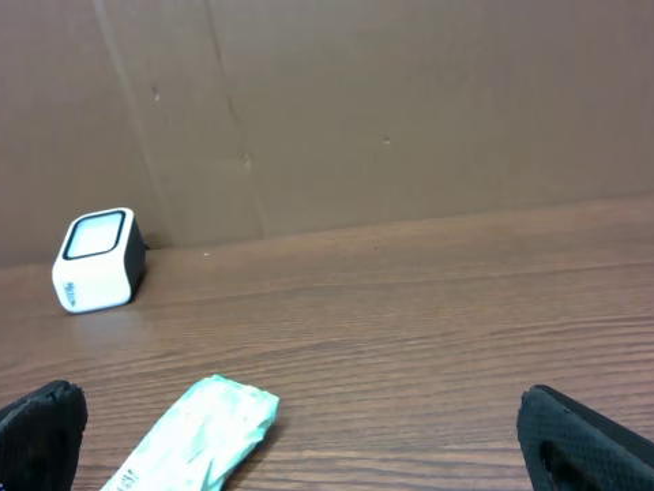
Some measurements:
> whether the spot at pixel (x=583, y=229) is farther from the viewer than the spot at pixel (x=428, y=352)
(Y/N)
Y.
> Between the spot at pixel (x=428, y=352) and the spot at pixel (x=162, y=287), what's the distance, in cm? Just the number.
35.3
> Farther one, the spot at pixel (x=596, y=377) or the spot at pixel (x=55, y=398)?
spot at pixel (x=596, y=377)
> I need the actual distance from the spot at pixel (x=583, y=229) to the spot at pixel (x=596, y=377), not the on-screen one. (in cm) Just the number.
25.0
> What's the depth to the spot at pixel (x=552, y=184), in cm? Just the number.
59.1
